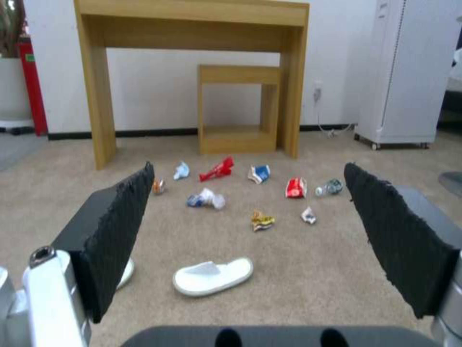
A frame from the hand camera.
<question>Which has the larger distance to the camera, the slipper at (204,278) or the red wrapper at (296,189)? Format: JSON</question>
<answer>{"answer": "red wrapper"}</answer>
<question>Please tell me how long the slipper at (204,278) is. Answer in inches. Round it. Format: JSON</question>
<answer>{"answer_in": 10}</answer>
